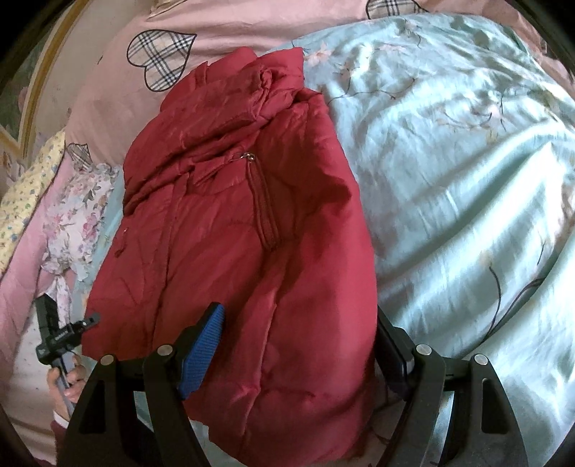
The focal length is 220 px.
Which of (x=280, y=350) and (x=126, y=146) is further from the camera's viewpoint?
(x=126, y=146)

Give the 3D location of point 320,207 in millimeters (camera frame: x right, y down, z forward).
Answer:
(15, -21, 117)

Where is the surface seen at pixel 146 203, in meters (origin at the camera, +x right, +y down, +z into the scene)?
(-0.255, -0.074, 0.322)

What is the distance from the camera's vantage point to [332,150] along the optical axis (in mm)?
142

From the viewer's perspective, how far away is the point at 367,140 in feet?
0.60

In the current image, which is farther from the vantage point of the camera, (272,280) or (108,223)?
(108,223)

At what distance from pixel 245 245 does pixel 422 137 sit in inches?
6.98

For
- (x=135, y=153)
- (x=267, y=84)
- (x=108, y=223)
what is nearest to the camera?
(x=267, y=84)

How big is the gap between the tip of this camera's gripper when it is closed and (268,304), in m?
0.04

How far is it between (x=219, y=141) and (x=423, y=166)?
0.24m

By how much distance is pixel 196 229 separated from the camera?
20.7cm

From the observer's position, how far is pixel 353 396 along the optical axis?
0.07 metres

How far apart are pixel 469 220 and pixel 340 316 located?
0.337 ft

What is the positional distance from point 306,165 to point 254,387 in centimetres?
13.6

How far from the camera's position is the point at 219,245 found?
16.7 cm

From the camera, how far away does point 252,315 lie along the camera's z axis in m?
0.09

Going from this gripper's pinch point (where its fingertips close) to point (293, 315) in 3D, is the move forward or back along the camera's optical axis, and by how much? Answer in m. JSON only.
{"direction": "back", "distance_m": 0.045}

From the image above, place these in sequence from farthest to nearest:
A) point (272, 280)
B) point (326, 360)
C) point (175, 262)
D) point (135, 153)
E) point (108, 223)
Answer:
point (108, 223)
point (135, 153)
point (175, 262)
point (272, 280)
point (326, 360)

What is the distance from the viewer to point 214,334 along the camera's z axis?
9.5 centimetres

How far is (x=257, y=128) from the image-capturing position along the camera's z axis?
0.819 ft

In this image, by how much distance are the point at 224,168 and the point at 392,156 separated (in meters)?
0.18

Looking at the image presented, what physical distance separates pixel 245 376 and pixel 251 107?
267 mm

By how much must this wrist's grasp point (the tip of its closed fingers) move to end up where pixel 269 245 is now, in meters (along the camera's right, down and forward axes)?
(-0.016, -0.037, 0.020)

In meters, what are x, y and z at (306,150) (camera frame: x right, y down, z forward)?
(0.011, -0.072, 0.156)

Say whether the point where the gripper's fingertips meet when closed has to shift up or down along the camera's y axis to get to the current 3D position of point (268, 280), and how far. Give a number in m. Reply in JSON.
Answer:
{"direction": "up", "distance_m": 0.021}

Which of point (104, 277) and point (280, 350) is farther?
point (104, 277)

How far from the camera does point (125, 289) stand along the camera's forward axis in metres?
0.26
